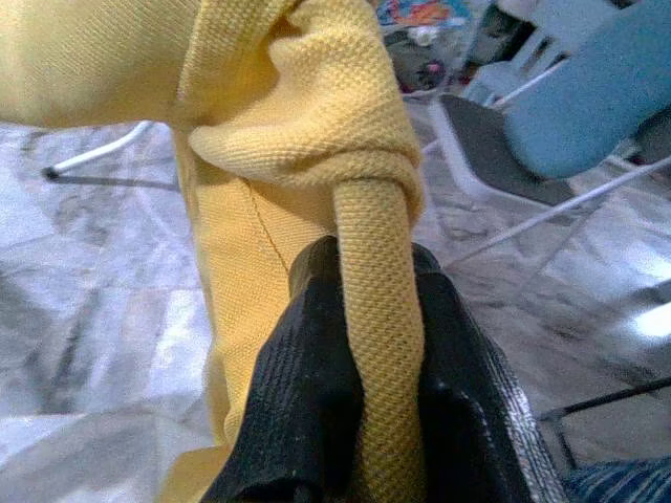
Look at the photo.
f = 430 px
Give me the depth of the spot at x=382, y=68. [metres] 0.064 metres from the camera.
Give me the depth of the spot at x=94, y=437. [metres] 0.743 metres from the camera.
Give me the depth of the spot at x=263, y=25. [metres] 0.073 metres from the camera.
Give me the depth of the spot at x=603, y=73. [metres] 0.901 metres from the camera.
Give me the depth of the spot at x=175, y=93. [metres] 0.098 metres from the camera.
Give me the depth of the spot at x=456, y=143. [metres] 0.929 metres from the camera.
